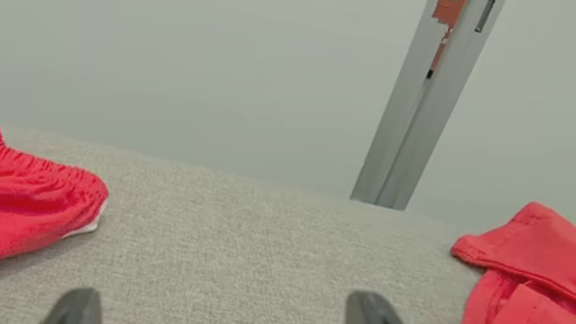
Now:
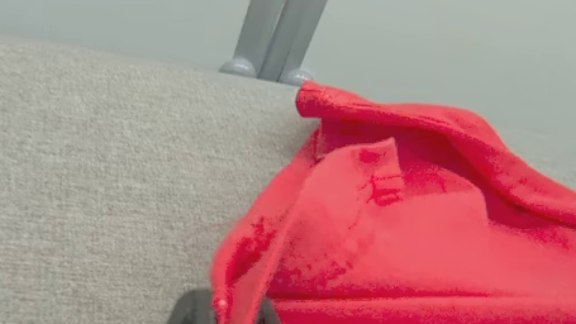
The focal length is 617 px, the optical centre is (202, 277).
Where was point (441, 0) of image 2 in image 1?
[526, 159]
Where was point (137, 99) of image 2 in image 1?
[303, 208]
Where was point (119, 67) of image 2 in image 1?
[288, 189]
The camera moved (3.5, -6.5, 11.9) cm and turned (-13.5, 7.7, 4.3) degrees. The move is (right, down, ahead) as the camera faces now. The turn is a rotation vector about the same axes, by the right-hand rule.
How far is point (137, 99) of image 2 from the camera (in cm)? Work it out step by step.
In image 1: (303, 208)
Lens distortion: small
With the camera's turn undone = (303, 208) rotated by (13.5, -7.7, -4.3) degrees = (211, 51)
Parallax in x = 211 - 137 = 74 px
Pixels from centre = 211 - 202 = 9 px
Depth = (focal length * move right - pixels from centre * move ahead) / parallax = (617 * 3.5 - 9 * 11.9) / 74 = (2159.5 - 107.1) / 74 = 2052.4 / 74 = 27.7 cm
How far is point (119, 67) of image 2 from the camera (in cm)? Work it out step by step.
In image 1: (288, 189)
Lens distortion: small
With the camera's turn undone = (288, 189) rotated by (13.5, -7.7, -4.3) degrees = (194, 30)
Parallax in x = 194 - 119 = 75 px
Pixels from centre = 194 - 202 = -8 px
Depth = (focal length * move right - pixels from centre * move ahead) / parallax = (617 * 3.5 - (-8) * 11.9) / 75 = (2159.5 - (-95.2)) / 75 = 2254.7 / 75 = 30.1 cm
